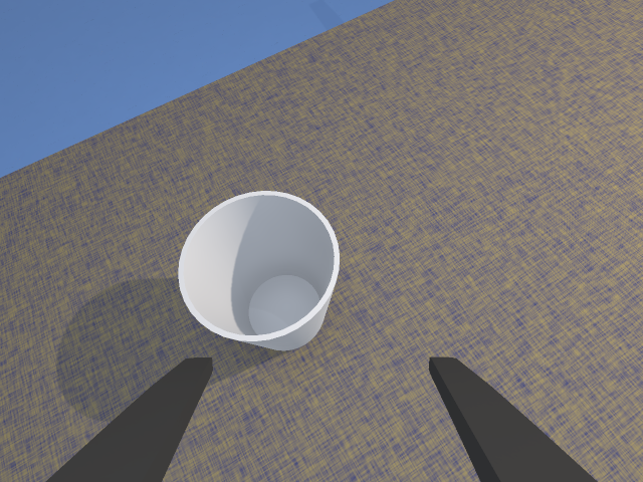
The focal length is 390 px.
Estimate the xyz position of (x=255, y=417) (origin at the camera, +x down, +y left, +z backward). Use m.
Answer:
(0.126, 0.047, -0.278)

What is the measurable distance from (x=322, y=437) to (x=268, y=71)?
0.365 meters

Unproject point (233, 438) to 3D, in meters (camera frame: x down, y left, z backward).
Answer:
(0.139, 0.062, -0.273)

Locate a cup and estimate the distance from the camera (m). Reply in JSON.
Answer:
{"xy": [260, 269], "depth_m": 0.302}

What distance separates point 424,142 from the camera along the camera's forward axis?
0.375m

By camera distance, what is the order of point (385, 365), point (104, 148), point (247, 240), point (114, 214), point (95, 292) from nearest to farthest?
point (247, 240) → point (385, 365) → point (95, 292) → point (114, 214) → point (104, 148)

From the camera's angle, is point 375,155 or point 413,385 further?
point 375,155

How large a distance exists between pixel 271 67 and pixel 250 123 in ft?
0.265

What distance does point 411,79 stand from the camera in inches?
16.20

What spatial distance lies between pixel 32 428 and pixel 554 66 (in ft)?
1.868

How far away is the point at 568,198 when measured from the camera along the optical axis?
13.37 inches

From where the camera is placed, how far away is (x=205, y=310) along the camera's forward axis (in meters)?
0.221

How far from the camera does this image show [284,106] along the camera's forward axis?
0.406 m

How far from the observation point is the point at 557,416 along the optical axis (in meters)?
0.267

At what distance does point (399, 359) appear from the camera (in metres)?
0.290

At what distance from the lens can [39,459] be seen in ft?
0.902

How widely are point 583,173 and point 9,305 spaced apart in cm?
51.1

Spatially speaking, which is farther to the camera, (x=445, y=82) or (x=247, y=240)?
(x=445, y=82)
